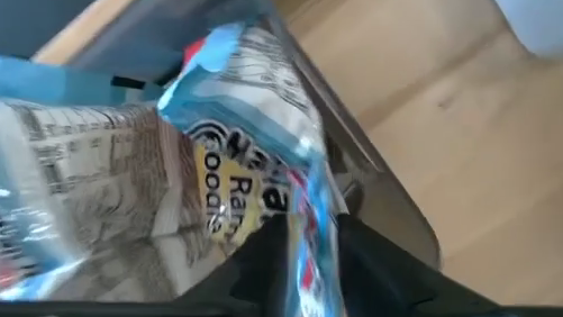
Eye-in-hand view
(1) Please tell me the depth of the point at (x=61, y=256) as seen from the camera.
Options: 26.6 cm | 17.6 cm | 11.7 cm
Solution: 11.7 cm
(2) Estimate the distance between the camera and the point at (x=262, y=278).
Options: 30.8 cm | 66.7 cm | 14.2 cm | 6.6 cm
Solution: 6.6 cm
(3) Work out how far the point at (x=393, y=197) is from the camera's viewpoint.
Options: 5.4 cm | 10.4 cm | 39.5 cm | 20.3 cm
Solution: 20.3 cm
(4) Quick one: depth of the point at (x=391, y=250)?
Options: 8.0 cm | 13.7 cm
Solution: 8.0 cm
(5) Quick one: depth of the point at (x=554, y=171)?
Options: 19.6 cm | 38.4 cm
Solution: 19.6 cm
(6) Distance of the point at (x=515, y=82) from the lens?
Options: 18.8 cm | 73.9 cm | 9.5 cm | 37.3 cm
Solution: 18.8 cm
